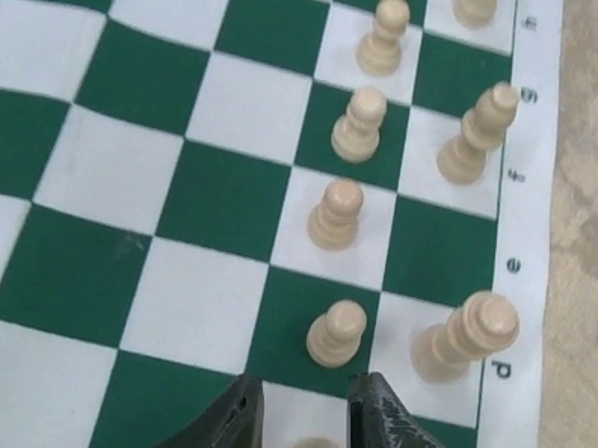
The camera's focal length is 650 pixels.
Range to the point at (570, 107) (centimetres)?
25.3 centimetres
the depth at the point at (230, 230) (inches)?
8.3 inches
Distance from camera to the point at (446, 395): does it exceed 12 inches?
no
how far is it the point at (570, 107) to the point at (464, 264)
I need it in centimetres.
8.7 centimetres
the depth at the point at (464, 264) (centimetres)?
21.6 centimetres
